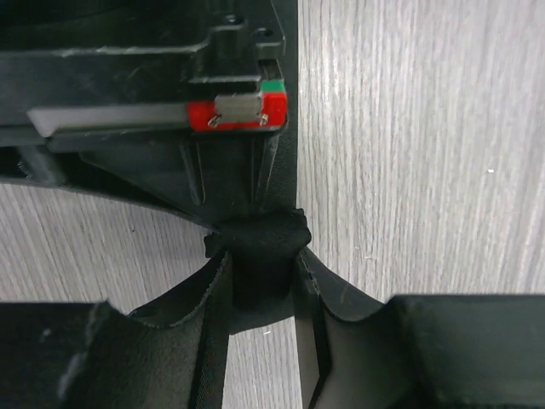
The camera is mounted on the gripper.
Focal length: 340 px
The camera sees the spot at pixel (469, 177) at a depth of 17 cm.
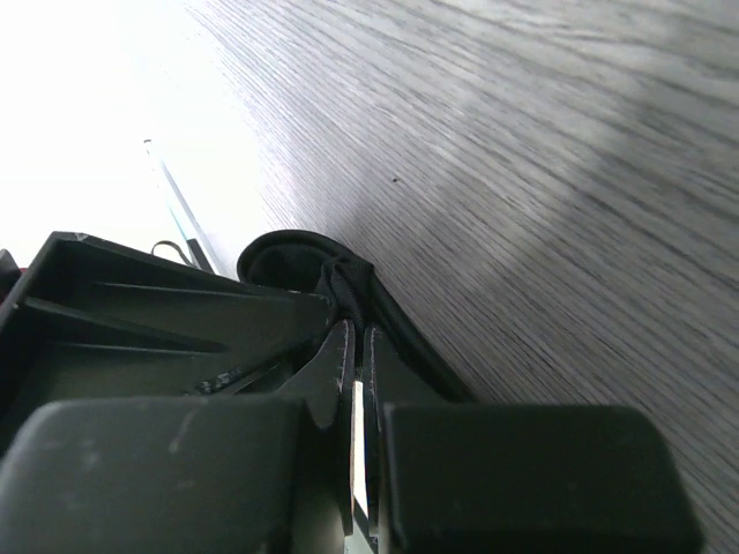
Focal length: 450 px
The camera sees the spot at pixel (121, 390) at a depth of 11 cm.
